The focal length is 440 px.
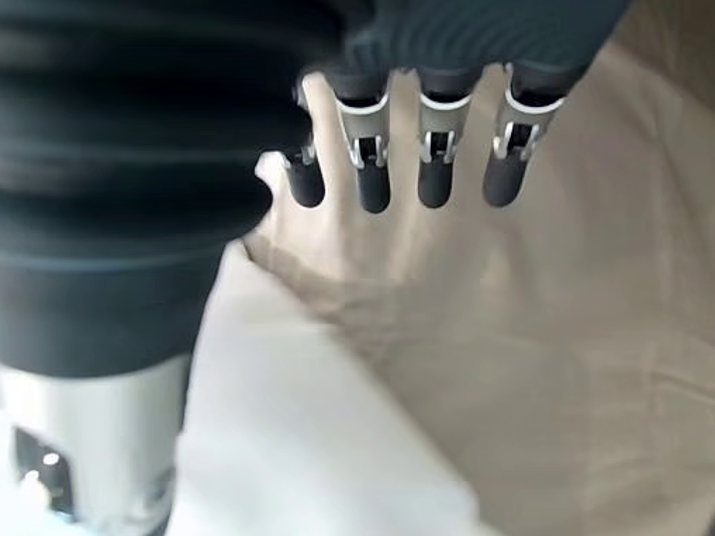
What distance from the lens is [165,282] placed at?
0.200 ft

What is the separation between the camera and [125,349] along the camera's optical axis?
0.06m

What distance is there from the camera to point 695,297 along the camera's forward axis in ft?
1.53

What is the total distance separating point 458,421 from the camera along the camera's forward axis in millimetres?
348

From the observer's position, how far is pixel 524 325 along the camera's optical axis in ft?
1.21

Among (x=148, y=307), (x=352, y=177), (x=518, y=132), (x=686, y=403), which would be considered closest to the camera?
(x=148, y=307)

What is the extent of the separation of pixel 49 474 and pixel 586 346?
1.380ft

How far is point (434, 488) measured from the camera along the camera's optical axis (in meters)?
0.33

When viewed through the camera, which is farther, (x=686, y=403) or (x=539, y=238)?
(x=686, y=403)

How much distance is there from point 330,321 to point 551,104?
0.24m

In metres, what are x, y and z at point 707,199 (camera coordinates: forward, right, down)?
(0.472, 0.378, -0.074)

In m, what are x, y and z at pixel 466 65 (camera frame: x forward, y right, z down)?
(0.085, 0.021, -0.038)

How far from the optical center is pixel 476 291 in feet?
1.16

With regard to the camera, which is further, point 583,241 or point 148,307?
point 583,241

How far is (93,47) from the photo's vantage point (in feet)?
0.15

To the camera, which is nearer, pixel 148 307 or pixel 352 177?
pixel 148 307

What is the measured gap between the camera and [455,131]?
0.482 ft

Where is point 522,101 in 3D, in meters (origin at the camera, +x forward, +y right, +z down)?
(0.117, 0.044, -0.044)

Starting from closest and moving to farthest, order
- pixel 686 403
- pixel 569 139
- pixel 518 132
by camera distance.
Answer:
pixel 518 132 → pixel 569 139 → pixel 686 403

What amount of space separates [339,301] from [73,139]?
0.29 m

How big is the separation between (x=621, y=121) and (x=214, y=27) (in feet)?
1.51

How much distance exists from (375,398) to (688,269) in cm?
37.4

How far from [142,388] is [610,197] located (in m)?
0.44
